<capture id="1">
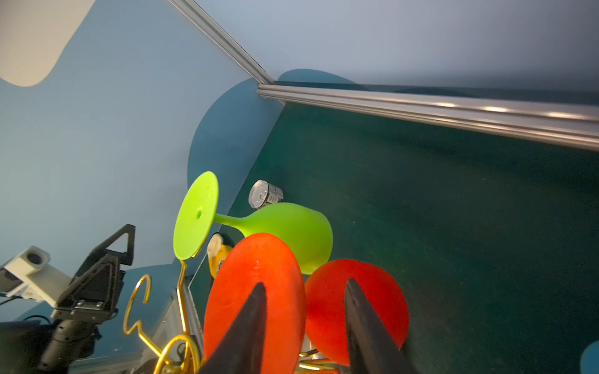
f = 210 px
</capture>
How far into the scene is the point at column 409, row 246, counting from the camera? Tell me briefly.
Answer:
About 34.2 centimetres.
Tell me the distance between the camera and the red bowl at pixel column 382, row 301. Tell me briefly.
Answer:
Looks like 16.7 centimetres.
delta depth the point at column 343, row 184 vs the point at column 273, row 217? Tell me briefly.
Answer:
About 21.8 centimetres.
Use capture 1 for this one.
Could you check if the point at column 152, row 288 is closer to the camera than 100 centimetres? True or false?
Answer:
true
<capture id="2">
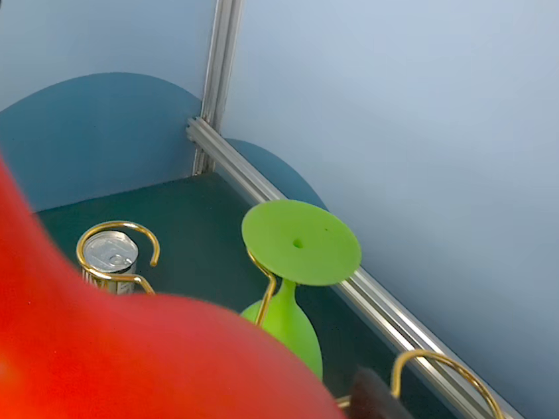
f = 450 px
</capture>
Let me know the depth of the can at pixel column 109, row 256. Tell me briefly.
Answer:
About 58.1 centimetres.
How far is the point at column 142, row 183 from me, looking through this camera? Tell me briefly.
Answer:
Maybe 86.4 centimetres.
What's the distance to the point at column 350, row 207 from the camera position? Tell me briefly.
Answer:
It's roughly 68.9 centimetres from the lens.
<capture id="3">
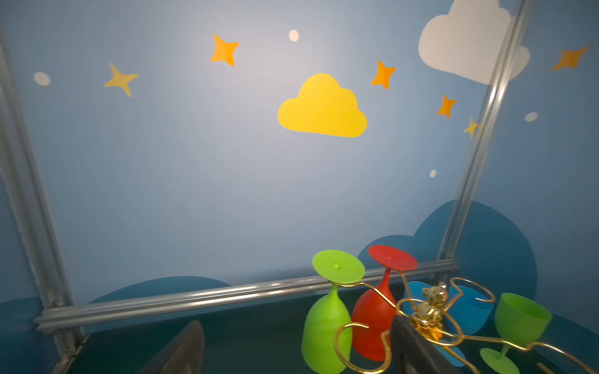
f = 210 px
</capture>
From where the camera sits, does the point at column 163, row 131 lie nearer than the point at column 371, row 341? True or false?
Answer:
false
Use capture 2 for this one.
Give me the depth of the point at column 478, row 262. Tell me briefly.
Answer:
57.2 centimetres or so.
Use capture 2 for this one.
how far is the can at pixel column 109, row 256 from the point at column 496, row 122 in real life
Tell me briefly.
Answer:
Estimated: 47.2 centimetres.
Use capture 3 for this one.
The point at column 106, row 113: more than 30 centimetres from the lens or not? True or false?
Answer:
true
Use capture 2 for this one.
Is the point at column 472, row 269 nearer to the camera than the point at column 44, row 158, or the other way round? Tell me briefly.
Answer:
Closer: the point at column 472, row 269
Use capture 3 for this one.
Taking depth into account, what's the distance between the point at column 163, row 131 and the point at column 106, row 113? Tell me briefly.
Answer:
Close to 9.5 centimetres.
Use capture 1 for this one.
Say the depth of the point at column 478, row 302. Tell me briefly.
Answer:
27.1 centimetres or so.
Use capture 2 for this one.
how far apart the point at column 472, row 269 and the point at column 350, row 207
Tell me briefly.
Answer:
Best guess: 16.9 centimetres.
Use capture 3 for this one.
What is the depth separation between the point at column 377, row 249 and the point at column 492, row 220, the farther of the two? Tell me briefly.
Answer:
Depth difference is 34.0 centimetres.
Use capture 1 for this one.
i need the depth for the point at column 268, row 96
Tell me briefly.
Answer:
I'd estimate 69.1 centimetres.
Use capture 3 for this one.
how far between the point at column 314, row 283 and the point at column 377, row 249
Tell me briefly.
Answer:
Looks like 31.5 centimetres.
